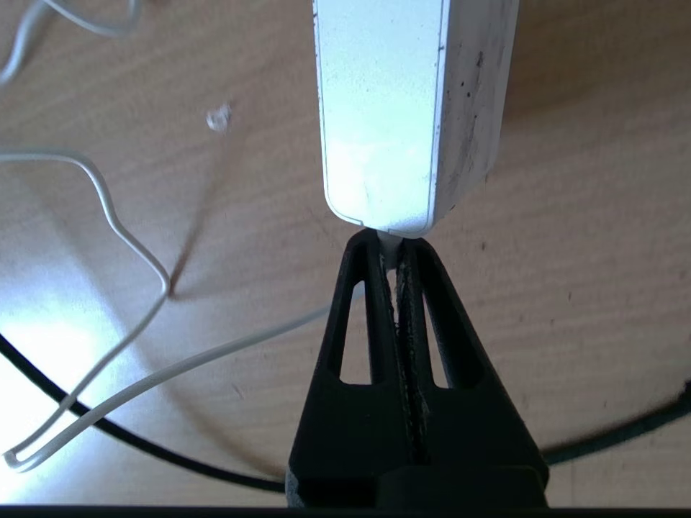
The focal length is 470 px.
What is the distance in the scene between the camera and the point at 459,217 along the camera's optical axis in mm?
148

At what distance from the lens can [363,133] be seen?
8.7 cm

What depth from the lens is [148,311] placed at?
0.192m

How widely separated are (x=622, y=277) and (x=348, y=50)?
11.3 cm

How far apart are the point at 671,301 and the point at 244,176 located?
0.141 m

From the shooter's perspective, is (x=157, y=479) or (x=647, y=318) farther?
(x=157, y=479)

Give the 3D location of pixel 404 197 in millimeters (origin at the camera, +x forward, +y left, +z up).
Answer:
(90, -11, 12)

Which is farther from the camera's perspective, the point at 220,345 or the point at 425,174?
the point at 220,345

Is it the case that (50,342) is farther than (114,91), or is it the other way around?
(50,342)

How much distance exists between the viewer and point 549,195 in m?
0.139

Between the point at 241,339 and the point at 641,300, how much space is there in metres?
0.141

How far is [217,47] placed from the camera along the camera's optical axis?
0.481 feet

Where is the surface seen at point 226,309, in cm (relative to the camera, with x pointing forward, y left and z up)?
(18.3, 4.6, -2.0)

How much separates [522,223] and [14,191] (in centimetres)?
19.2

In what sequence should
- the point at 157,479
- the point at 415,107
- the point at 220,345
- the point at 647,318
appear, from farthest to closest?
the point at 157,479, the point at 220,345, the point at 647,318, the point at 415,107

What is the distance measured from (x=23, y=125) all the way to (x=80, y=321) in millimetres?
84

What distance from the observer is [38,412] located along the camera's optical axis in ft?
0.789

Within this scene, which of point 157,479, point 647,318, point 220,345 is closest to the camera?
point 647,318

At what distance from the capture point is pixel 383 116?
8.3cm

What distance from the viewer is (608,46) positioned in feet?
0.399

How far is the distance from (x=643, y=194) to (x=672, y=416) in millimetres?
76

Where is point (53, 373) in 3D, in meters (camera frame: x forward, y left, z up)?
(0.225, 0.141, -0.056)

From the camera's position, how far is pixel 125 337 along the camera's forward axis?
7.95 inches
